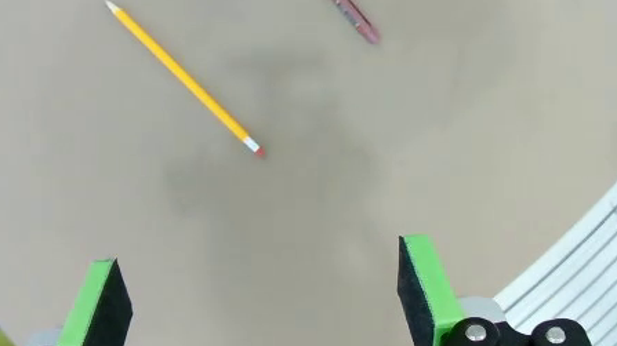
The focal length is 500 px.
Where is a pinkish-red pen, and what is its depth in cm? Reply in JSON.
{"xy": [348, 7], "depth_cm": 39.2}
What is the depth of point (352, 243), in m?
0.405
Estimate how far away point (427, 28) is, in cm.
39.3
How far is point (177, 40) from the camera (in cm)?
41.1
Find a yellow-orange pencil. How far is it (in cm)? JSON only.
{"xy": [120, 14], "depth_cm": 40.8}
